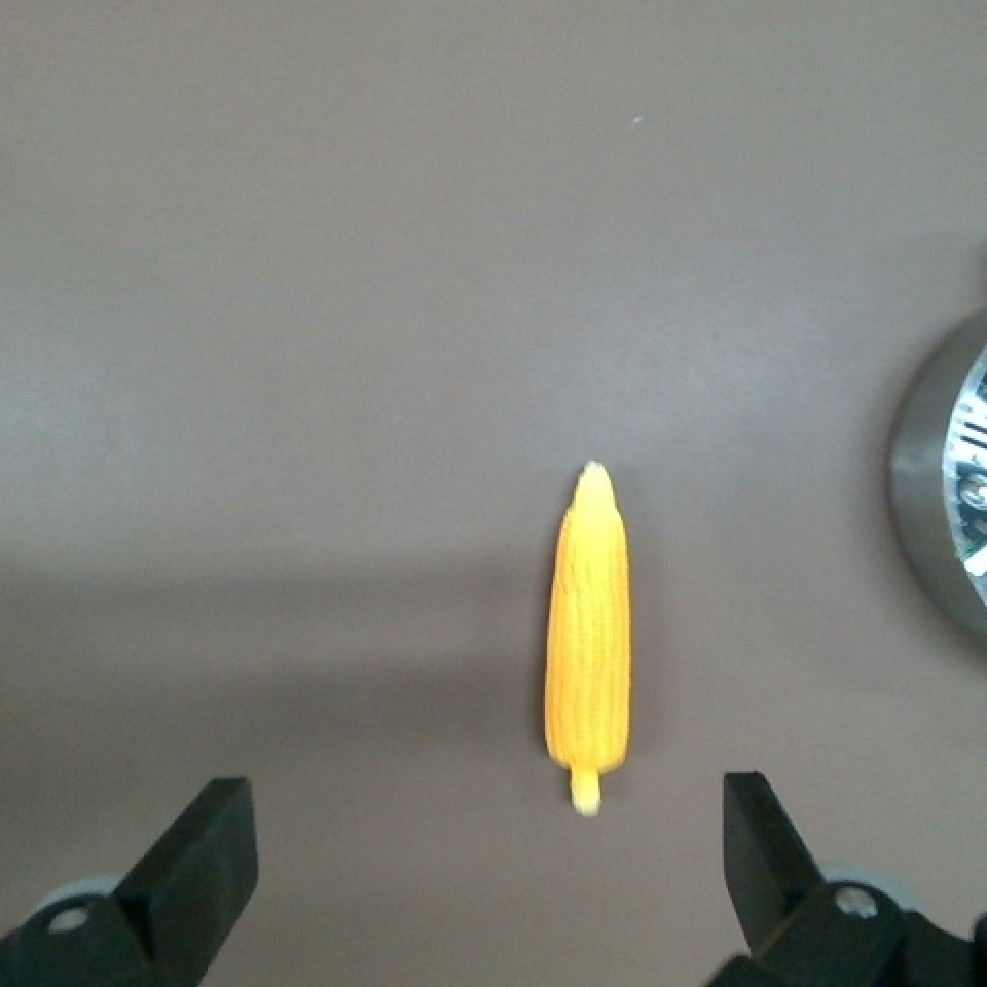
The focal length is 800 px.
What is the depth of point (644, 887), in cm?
50.1
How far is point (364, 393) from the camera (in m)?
0.495
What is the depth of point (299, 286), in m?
0.494
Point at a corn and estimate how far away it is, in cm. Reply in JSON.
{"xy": [587, 687], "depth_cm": 45.7}
